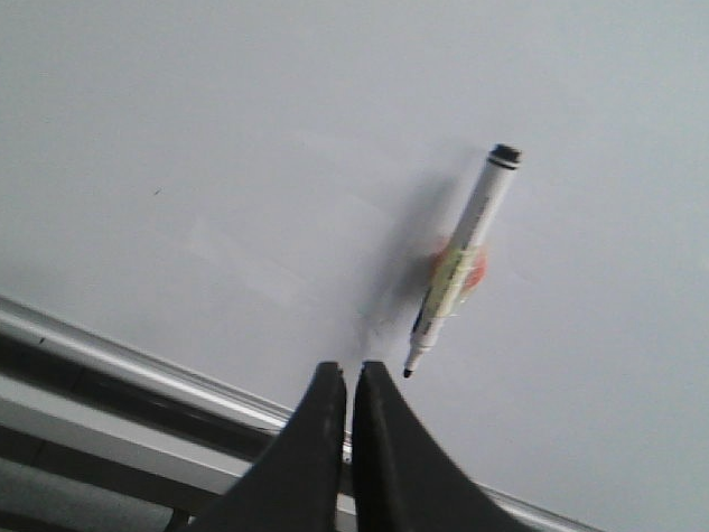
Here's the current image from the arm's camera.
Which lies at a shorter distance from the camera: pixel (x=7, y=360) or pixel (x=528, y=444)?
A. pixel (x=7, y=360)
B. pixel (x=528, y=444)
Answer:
A. pixel (x=7, y=360)
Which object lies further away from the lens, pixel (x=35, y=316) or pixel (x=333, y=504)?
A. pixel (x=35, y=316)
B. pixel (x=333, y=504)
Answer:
A. pixel (x=35, y=316)
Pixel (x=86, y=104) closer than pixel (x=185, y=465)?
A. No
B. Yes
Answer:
B. Yes
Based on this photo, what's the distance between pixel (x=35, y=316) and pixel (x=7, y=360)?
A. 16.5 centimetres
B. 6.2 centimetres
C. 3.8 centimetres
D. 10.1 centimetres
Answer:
C. 3.8 centimetres
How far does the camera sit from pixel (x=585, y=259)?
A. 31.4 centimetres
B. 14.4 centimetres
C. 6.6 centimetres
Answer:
A. 31.4 centimetres
